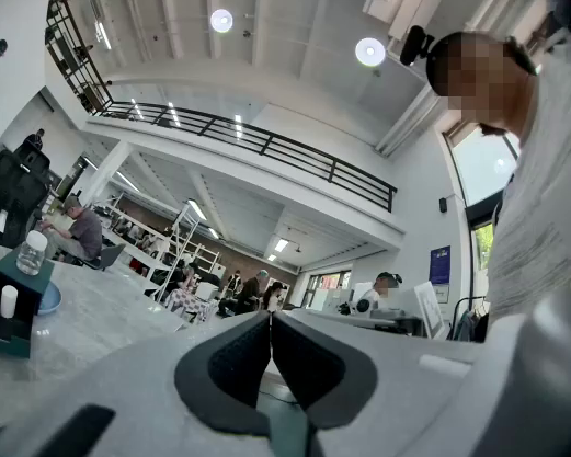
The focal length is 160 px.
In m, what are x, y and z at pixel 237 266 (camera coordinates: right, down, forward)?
(-1.654, 1.332, 5.459)

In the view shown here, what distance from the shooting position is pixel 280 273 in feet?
18.663

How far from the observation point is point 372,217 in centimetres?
262.8

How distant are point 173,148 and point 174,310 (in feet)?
9.083

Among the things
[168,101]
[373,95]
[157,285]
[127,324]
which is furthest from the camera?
[168,101]

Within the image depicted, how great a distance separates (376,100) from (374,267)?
11.829 feet

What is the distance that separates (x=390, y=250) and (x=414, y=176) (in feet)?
4.741

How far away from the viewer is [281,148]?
9.772 ft

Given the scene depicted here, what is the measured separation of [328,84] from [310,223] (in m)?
3.250

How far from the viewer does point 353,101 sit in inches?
127.01

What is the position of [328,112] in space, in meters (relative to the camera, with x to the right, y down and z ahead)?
(1.085, -2.824, 3.542)

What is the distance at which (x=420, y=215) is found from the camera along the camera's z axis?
225.6 cm

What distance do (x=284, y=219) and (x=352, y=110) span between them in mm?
3105

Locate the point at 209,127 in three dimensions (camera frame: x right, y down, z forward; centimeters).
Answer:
(-149.7, -207.2, 285.7)

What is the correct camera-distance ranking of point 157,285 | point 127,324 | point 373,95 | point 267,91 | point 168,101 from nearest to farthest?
point 127,324 → point 157,285 → point 373,95 → point 267,91 → point 168,101

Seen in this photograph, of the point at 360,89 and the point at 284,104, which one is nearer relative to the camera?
the point at 360,89

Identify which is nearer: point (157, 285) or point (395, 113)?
point (157, 285)

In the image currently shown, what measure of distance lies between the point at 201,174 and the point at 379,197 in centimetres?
359.8

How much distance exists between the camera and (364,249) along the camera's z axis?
3.385 meters

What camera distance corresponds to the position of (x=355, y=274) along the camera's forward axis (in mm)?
3381

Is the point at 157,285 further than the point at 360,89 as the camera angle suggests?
No

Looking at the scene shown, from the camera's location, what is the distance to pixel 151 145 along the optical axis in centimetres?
226.5

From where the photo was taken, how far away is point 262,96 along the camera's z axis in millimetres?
3644
